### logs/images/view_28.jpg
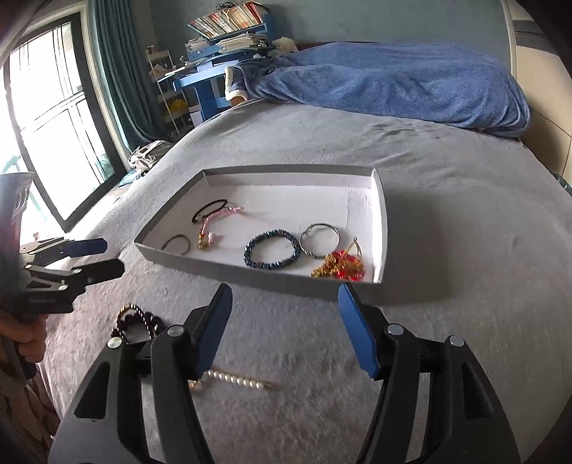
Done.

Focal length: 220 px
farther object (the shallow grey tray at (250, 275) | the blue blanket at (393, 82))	the blue blanket
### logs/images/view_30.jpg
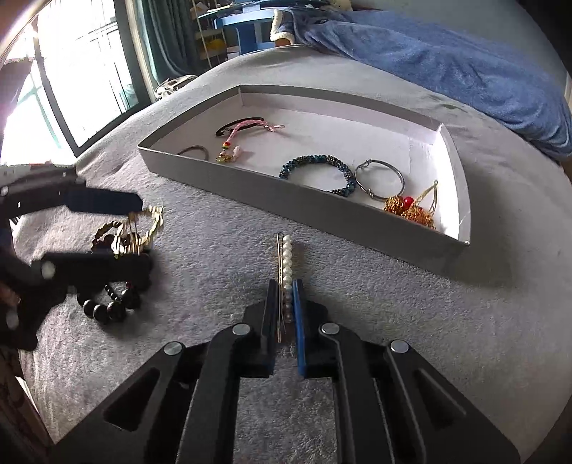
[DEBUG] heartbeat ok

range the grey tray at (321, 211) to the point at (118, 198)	129 millimeters
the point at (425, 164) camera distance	188 millimeters
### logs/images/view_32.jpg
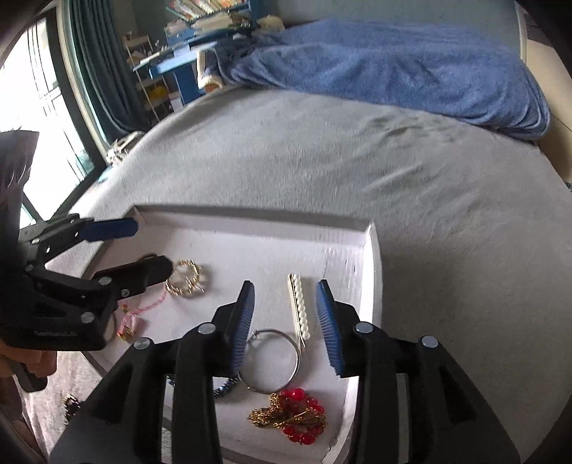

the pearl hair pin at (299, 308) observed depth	165 millimeters
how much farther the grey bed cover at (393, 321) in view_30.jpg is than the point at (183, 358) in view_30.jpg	45 millimeters
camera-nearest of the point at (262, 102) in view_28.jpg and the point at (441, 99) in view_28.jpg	the point at (441, 99) in view_28.jpg
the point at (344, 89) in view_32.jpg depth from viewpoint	585 millimeters
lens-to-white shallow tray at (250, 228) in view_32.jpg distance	215 millimeters
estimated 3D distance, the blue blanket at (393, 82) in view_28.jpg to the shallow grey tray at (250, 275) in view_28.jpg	878 millimeters
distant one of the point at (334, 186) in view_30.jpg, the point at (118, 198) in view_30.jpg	the point at (334, 186) in view_30.jpg
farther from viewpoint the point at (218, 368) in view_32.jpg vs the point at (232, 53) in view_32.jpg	the point at (232, 53) in view_32.jpg
